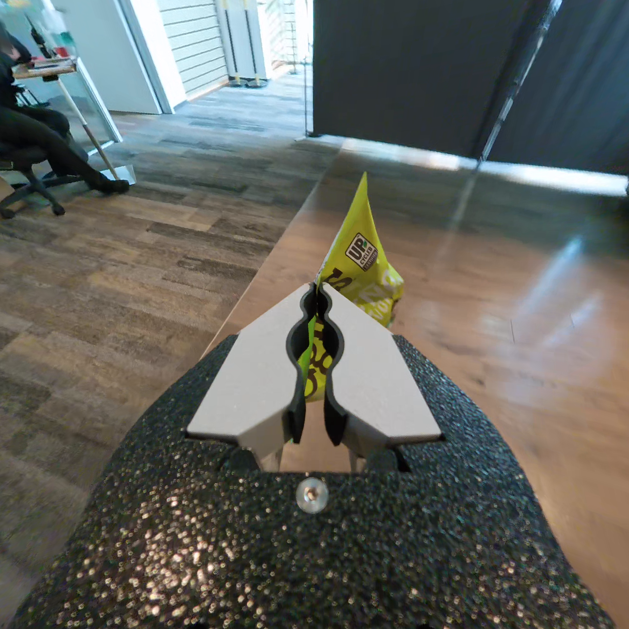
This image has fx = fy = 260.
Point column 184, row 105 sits 3.77m from the camera.
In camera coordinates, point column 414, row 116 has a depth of 2.39m.
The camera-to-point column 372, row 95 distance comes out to 2.43m.
